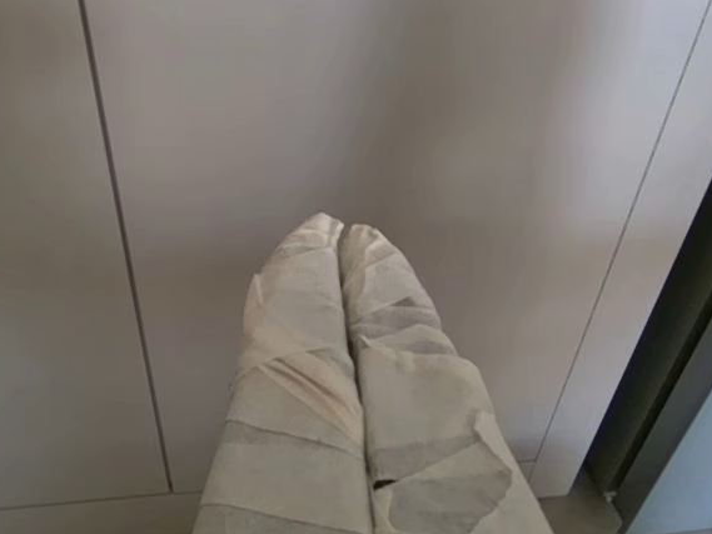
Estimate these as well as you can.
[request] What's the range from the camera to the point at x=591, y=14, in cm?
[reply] 64.5 cm
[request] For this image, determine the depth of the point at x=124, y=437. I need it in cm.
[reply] 89.0 cm
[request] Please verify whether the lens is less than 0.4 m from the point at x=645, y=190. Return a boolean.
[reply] false
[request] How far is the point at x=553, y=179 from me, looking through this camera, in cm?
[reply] 75.2 cm
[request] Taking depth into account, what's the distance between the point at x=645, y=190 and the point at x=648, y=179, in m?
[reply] 0.012 m
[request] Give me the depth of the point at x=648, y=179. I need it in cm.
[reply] 77.5 cm
